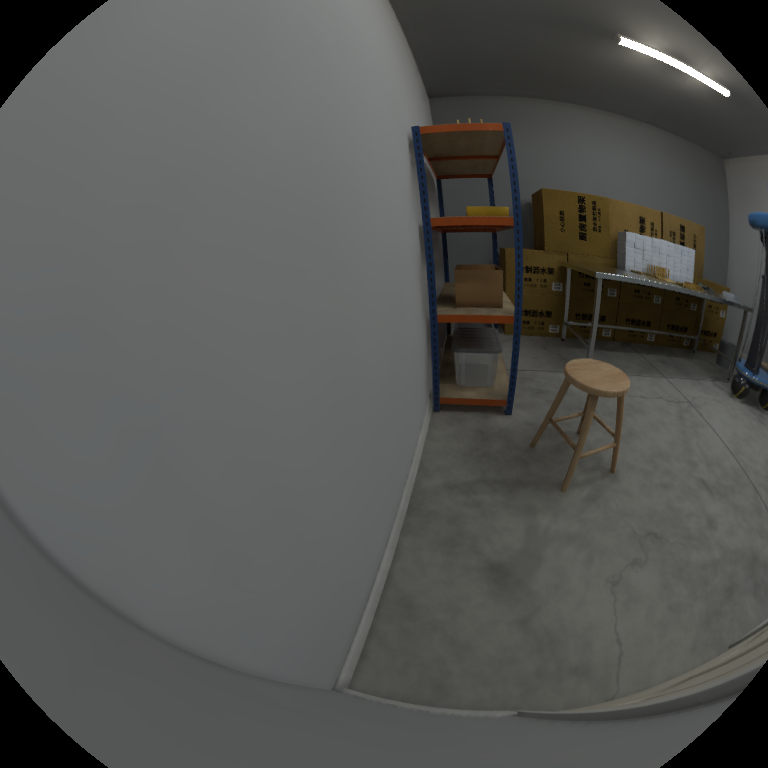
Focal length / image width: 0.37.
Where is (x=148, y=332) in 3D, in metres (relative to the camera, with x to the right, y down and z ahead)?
(-0.168, -0.037, 0.152)

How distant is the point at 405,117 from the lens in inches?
35.52

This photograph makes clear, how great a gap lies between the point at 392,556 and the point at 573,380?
0.89 meters

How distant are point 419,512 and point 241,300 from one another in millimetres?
992

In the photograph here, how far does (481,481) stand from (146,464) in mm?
1168

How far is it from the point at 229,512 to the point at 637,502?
1386 mm

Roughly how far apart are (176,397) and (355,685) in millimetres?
848

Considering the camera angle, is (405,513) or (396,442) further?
(405,513)

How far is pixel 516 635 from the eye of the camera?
523mm

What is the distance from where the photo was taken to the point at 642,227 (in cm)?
163.1

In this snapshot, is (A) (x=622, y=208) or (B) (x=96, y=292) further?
(A) (x=622, y=208)

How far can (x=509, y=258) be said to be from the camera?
2262 millimetres

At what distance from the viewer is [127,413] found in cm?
13.8

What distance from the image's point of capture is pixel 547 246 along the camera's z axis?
2.08 metres

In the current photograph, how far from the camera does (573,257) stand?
2.05 meters

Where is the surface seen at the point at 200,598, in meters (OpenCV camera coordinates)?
(-0.171, 0.200, 0.172)

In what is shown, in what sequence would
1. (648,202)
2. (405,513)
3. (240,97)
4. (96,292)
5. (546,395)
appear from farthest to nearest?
(648,202)
(546,395)
(405,513)
(240,97)
(96,292)

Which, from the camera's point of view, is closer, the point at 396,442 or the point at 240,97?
the point at 240,97

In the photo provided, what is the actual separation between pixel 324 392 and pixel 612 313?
9.916 ft

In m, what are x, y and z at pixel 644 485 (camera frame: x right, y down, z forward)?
(1.169, 0.456, 0.839)

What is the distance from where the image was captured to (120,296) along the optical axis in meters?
0.12

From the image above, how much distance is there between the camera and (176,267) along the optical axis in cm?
16.8

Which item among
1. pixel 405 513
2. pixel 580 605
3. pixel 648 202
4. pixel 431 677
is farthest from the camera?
pixel 648 202
